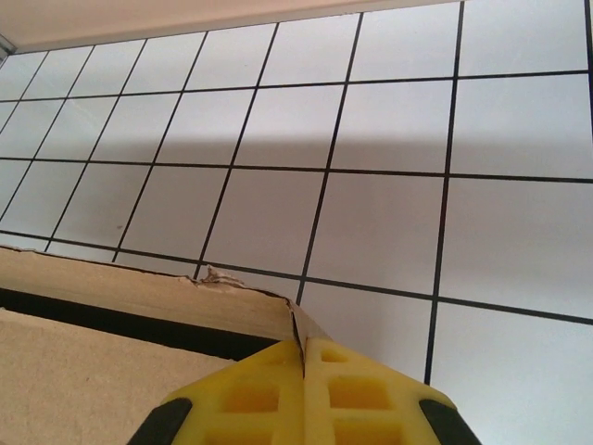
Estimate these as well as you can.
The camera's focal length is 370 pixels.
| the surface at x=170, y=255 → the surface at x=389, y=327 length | 208 millimetres. |
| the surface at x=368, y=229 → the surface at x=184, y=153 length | 217 millimetres. |
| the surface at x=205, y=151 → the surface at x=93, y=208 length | 143 millimetres. |
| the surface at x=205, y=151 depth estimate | 383 millimetres. |
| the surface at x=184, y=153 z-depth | 391 millimetres. |
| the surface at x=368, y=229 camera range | 294 millimetres. |
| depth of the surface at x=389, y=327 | 260 millimetres. |
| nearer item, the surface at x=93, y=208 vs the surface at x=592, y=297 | The surface at x=592, y=297. |
